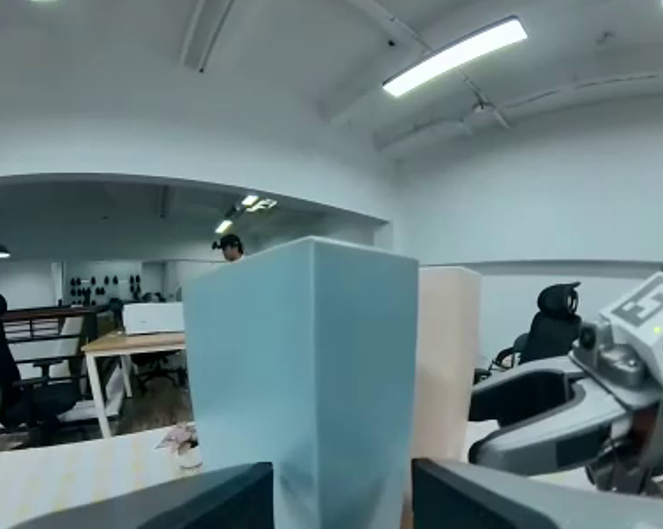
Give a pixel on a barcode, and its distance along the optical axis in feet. not in the image
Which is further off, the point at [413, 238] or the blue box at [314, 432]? the point at [413, 238]
